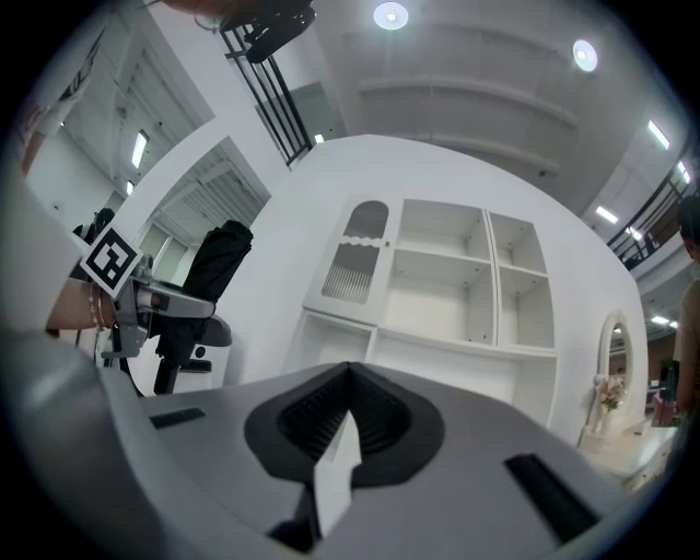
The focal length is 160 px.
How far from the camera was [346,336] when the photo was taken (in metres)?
0.776

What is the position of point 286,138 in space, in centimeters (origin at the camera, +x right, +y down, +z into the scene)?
(-90.7, -194.8, 173.2)

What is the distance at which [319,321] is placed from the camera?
0.674 meters

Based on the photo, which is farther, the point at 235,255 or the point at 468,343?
the point at 468,343

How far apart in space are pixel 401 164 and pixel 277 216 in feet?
4.121

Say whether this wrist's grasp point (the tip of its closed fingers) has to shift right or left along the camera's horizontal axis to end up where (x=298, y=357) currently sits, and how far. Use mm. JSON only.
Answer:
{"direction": "left", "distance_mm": 202}

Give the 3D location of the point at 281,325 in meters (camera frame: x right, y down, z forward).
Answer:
(-0.400, 0.250, 0.869)

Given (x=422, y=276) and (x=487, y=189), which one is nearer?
(x=422, y=276)

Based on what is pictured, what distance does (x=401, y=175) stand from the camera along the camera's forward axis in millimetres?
1232

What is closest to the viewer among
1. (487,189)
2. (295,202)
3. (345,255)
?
(345,255)

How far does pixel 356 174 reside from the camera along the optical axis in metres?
1.382

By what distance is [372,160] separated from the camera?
1460mm

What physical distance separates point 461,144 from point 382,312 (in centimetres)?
523.5

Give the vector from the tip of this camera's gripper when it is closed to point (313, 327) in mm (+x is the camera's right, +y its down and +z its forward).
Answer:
(-156, 140, 551)

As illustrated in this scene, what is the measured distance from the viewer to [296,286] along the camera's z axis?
95.8 centimetres

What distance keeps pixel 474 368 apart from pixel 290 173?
2498mm

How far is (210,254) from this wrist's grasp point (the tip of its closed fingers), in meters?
0.240

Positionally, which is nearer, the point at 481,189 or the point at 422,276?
the point at 422,276

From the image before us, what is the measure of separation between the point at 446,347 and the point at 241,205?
3.145 metres

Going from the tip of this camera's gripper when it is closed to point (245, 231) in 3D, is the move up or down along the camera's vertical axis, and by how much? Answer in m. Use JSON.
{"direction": "up", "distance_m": 0.134}

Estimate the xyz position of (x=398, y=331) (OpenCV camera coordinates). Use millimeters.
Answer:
(150, 165, 510)

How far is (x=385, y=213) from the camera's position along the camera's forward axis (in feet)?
2.347

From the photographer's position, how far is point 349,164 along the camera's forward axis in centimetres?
151.1

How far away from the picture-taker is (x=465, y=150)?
314.0 cm

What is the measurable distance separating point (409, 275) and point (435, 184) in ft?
2.880

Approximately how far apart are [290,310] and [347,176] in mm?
1288

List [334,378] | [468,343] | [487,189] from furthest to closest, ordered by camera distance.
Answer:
[487,189], [468,343], [334,378]
